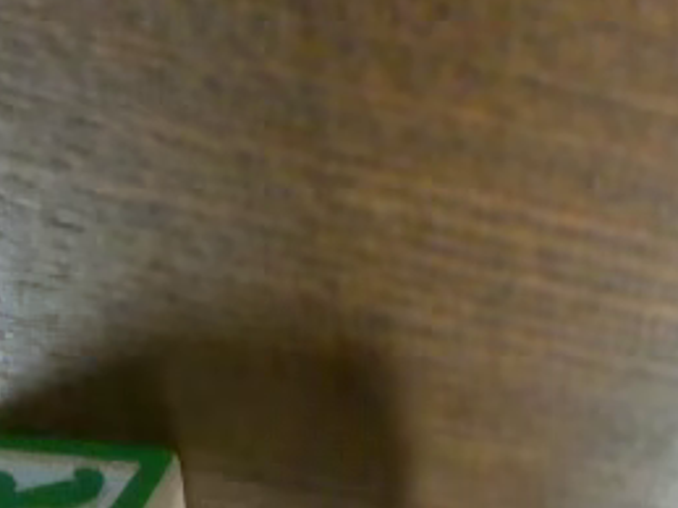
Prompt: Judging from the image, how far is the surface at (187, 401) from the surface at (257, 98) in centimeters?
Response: 3.8 centimetres.

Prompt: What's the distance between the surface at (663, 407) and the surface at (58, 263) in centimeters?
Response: 7.2 centimetres.

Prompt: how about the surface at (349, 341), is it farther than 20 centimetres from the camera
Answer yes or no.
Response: No.

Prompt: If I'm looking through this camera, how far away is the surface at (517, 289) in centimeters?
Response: 9.3 centimetres.

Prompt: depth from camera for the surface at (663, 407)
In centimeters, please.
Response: 9.5 centimetres.

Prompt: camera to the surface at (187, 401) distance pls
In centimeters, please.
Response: 10.5 centimetres.

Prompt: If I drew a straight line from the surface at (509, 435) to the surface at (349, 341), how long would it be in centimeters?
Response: 2.2 centimetres.

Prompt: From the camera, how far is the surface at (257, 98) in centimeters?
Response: 9.1 centimetres.

